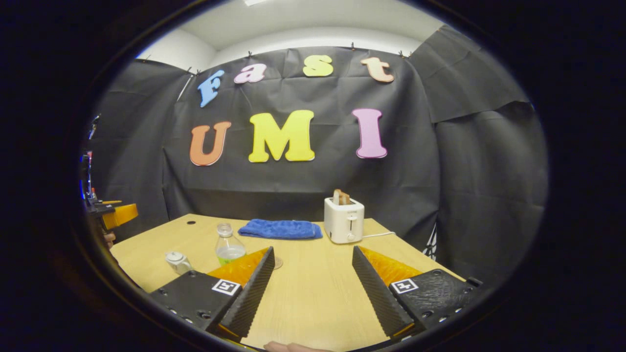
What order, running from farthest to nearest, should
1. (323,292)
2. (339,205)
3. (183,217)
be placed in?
(183,217)
(339,205)
(323,292)

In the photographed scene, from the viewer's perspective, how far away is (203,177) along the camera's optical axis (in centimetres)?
76.8

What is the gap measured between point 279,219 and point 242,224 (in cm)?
19.2

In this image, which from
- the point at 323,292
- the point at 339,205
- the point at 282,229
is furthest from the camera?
the point at 282,229

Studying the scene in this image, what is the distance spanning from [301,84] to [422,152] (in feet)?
2.627

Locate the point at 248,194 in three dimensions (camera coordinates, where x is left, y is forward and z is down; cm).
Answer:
(33.5, 75.1, 8.5)

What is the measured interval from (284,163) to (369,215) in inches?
20.37

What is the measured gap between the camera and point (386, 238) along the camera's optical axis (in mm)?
511

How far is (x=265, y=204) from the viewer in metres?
0.748

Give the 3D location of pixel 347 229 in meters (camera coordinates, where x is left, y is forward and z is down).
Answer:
(-0.113, 0.494, 0.188)

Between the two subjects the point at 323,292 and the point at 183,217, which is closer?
the point at 323,292

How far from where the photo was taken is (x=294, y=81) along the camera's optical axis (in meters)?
0.770

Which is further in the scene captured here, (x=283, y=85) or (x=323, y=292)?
(x=283, y=85)

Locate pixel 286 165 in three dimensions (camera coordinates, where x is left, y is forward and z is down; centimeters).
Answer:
(13.2, 74.4, -7.7)

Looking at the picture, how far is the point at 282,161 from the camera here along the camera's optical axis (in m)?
0.746

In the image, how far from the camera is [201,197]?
766mm

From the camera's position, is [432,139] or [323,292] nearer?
[323,292]

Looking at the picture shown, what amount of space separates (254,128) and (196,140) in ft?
1.460

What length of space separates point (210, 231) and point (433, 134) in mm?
1217

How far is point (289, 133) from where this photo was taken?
0.749 meters

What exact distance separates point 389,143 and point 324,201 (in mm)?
448

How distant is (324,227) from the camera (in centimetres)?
64.1

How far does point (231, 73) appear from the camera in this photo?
80.7 cm
